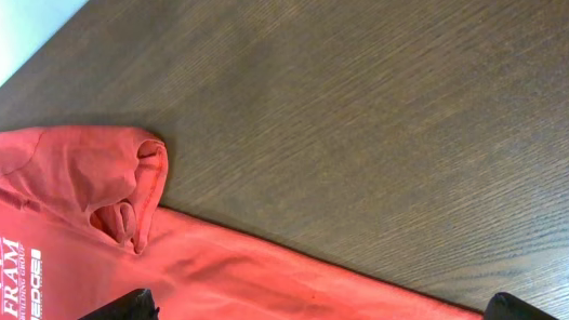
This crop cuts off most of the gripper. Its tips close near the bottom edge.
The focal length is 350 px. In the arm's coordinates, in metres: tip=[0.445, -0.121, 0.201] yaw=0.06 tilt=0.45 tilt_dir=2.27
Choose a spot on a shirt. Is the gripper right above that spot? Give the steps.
Shirt: at (269, 312)
Spot straight below the gripper: (390, 204)
Offset right in the picture ≈ -0.113 m
Offset up in the picture ≈ -0.110 m
Picture right, in the arm's axes = (cos(yaw), sin(yaw)) = (cos(0.06), sin(0.06)) = (0.998, 0.060)
Picture up, in the arm's axes = (-sin(yaw), cos(yaw)) = (-0.060, 0.998)
Move = offset right × picture right + offset up × picture up = -0.113 × (0.998, 0.060) + (-0.110) × (-0.060, 0.998) = (-0.106, -0.117) m
New position = tip + move = (0.445, -0.121) + (-0.106, -0.117) = (0.339, -0.238) m
Length of the move = √((-0.106)² + (-0.117)²) = 0.158 m
Lined up (within 0.02 m)? 0.158 ≥ 0.02, so no
